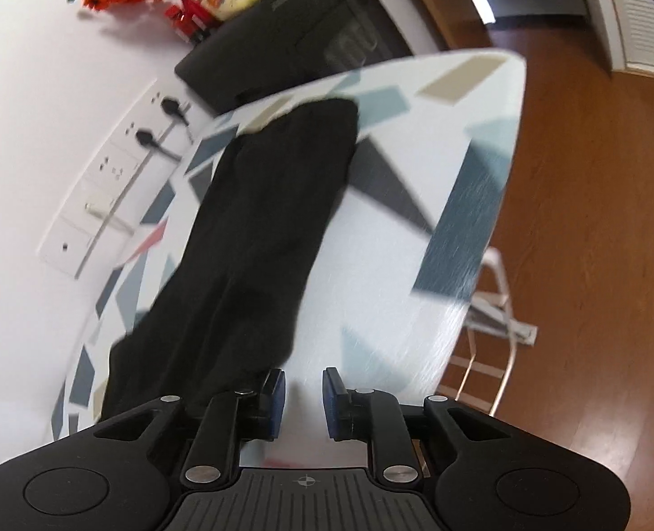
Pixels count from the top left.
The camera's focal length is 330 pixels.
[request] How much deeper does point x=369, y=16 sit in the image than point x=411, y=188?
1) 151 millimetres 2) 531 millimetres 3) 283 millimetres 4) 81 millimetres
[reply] 3
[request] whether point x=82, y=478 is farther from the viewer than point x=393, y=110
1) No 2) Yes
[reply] 1
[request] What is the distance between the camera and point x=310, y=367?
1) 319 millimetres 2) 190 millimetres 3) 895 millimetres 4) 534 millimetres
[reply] 2
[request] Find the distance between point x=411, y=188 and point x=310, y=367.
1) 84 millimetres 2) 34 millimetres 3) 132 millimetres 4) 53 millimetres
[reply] 3
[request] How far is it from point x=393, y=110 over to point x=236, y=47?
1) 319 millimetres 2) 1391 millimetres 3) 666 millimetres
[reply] 1
